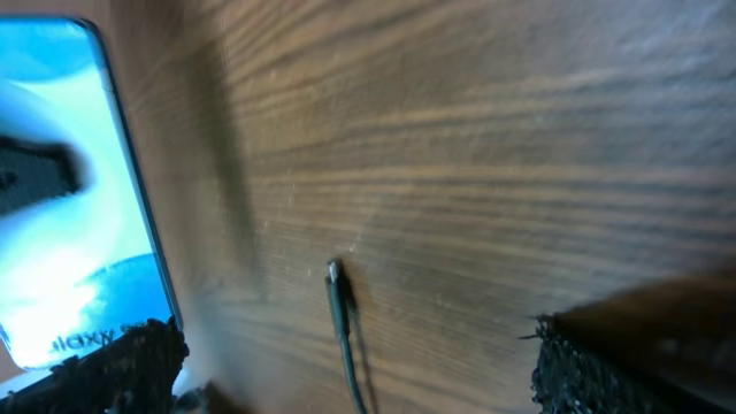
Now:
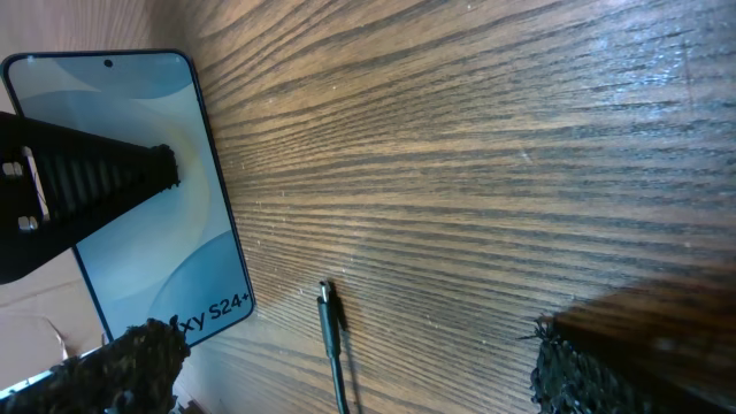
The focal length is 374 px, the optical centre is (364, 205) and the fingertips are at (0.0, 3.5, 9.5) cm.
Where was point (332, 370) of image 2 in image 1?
[342, 351]
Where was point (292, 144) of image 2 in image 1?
[296, 119]
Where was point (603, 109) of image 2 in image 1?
[627, 63]
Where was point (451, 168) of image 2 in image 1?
[461, 137]
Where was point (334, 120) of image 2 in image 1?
[338, 91]
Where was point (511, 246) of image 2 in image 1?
[523, 220]
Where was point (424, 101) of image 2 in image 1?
[432, 66]
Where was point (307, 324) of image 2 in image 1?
[317, 306]
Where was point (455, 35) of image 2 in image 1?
out of view
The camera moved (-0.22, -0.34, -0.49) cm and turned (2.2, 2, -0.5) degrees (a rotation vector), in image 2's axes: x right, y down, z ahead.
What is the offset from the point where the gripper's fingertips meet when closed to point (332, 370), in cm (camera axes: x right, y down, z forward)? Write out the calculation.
Match in image 1: (342, 351)
Lens distortion: small
Corrected for the turn = (342, 351) rotated by (-2.2, -2, 0.5) degrees = (327, 368)
Disparity in x = 327 − 332 = -5 px, too small to triangulate
Depth ≈ 17.1 cm
Right of the camera = (x − centre x) × depth ÷ focal length = (332 − 364) × 17.1 ÷ 374 = -1.5 cm
Down from the camera = (y − centre y) × depth ÷ focal length = (370 − 205) × 17.1 ÷ 374 = 7.5 cm
From the fingertips = (right, down, depth) − fingertips = (-1.5, 7.5, 17.1) − (0.0, 3.5, 9.5) = (-1.5, 4.0, 7.6) cm
Between the fingers? no
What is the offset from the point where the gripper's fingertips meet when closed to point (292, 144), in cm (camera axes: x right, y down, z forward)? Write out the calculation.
Match in image 1: (296, 119)
Lens distortion: small
Corrected for the turn = (296, 119) rotated by (-2.2, -2, 0.5) degrees = (284, 133)
Disparity in y = 133 − 144 = -11 px
Pixels from centre = 133 − 205 = -72 px
Depth = (focal length × move down − pixels from centre × move ahead) ÷ disparity = (374 × (-0.34) − (-72) × (-0.49)) ÷ (-11) = (-127.16 − 35.28) ÷ (-11) = -162.44 ÷ (-11) = 14.8 cm
Right of the camera = (x − centre x) × depth ÷ focal length = (292 − 364) × 14.8 ÷ 374 = -2.8 cm
Down from the camera = (y − centre y) × depth ÷ focal length = (144 − 205) × 14.8 ÷ 374 = -2.4 cm
From the fingertips = (right, down, depth) − fingertips = (-2.8, -2.4, 14.8) − (0.0, 3.5, 9.5) = (-2.8, -5.9, 5.3) cm
Between the fingers? no
